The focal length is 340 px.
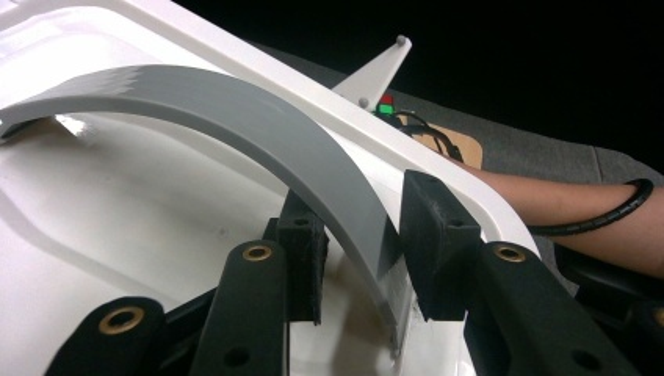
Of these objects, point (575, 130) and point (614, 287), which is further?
point (575, 130)

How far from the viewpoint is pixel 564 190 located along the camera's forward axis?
0.327 metres

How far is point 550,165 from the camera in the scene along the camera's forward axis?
4.601ft

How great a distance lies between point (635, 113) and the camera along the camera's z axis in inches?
50.16

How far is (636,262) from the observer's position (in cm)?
32.8

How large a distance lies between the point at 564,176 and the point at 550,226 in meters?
1.273

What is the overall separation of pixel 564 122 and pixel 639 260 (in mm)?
1212

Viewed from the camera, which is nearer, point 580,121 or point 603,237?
point 603,237

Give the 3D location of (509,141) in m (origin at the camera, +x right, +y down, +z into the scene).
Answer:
(0.767, -0.201, 1.462)

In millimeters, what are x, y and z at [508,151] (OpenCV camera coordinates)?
(740, -156, 1423)

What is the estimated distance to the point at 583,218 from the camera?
0.323 metres

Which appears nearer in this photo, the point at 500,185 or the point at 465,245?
the point at 465,245

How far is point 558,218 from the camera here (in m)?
0.326

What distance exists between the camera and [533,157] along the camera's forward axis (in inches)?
55.91

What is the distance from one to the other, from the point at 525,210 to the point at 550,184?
38 mm

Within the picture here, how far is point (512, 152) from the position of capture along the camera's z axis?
4.667 ft

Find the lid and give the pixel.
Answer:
[118, 227]

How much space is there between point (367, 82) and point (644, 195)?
0.292m
